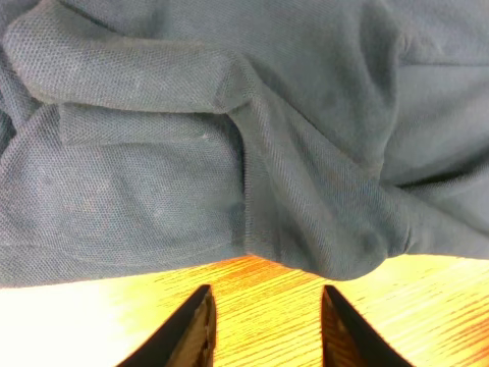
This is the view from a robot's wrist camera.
The rumpled blue hem at pixel (249, 174): how far in front of the fingers, along the direction the hand points?
A: 4.0 cm
B: 17.4 cm
C: 8.4 cm
-> C: 8.4 cm
How much should the hand move in the plane normal to the approach direction to point right at the rumpled blue hem at pixel (249, 174)?
-> 1.0 cm left, 0.2 cm up
